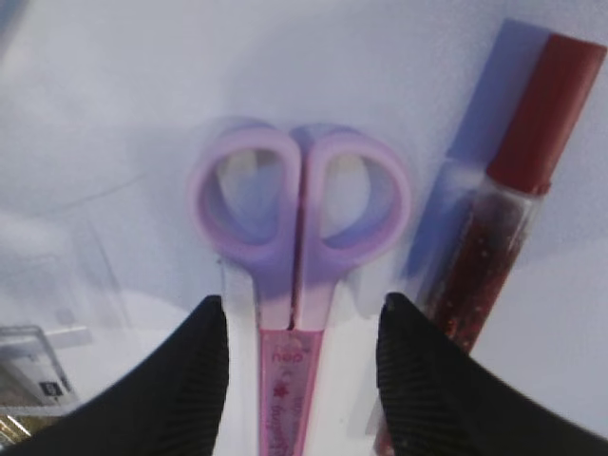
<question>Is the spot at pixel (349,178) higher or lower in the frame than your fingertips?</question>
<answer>Higher</answer>
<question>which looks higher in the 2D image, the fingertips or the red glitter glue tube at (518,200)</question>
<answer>The red glitter glue tube at (518,200)</answer>
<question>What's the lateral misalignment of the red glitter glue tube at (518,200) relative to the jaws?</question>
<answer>Right 0.048 m</answer>
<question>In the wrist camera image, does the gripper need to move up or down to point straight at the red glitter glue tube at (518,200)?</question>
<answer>Up</answer>
